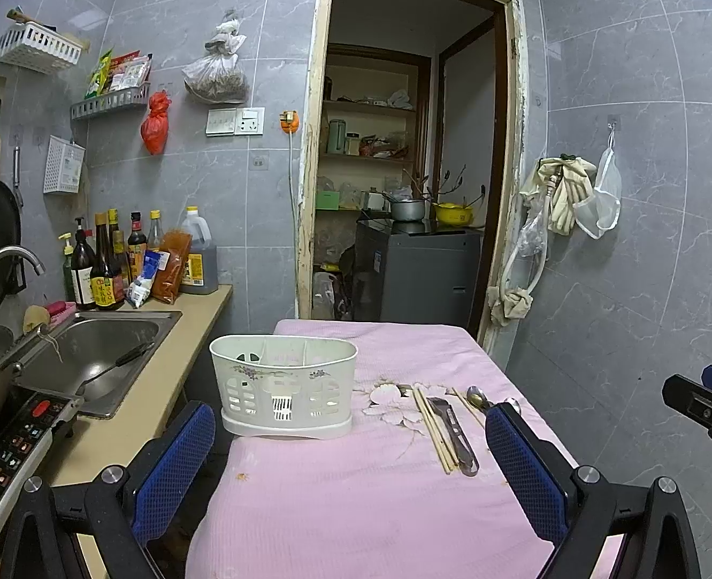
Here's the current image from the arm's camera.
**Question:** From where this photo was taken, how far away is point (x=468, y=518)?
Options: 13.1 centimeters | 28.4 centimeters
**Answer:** 28.4 centimeters

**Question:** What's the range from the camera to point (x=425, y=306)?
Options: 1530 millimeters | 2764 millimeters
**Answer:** 1530 millimeters

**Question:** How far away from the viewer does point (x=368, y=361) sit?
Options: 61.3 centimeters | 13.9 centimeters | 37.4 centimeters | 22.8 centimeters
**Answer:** 61.3 centimeters

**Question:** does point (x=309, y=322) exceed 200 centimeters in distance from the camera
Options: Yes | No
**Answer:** No

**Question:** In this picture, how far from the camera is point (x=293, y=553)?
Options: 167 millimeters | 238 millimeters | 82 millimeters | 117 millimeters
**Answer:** 238 millimeters

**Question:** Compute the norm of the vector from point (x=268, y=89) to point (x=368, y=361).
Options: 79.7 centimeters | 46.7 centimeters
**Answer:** 79.7 centimeters

